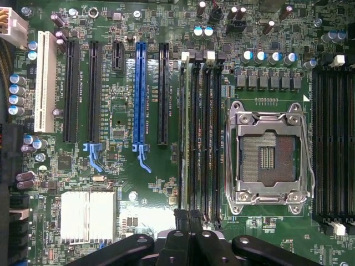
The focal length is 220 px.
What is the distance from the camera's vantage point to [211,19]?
19.7 cm

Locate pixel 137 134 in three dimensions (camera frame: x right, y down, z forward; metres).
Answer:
(-0.034, -0.001, 0.192)

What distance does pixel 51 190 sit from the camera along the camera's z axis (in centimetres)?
19.3

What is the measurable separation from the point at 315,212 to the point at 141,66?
0.206 meters

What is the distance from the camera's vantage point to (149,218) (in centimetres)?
19.5

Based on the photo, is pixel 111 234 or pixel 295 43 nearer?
pixel 111 234

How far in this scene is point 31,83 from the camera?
19.4 cm

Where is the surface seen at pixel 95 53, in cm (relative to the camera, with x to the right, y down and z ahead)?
(-7.4, -7.4, 19.5)

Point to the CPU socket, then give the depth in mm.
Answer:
(270,157), 199 mm

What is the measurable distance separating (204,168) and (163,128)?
0.052 metres

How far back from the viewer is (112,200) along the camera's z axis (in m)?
0.188

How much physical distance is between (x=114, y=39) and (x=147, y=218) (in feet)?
0.544

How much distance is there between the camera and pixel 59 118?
0.195 meters

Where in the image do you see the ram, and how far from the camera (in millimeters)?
[187,133], 196 millimeters

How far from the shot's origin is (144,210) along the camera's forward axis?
195 mm

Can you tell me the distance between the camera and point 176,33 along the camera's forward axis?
20.2cm
